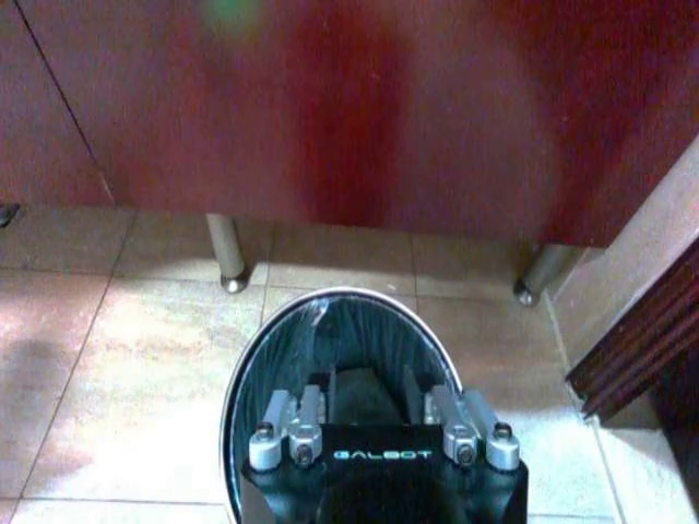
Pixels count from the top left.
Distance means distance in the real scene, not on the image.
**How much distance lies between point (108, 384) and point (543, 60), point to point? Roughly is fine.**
74 cm

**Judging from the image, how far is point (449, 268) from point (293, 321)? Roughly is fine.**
48 cm

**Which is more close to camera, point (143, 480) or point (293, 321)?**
point (293, 321)

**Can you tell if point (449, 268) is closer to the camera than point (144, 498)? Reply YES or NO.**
NO

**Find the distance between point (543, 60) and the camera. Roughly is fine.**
37 cm

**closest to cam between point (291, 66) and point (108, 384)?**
point (291, 66)

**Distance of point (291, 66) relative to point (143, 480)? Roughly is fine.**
52 cm

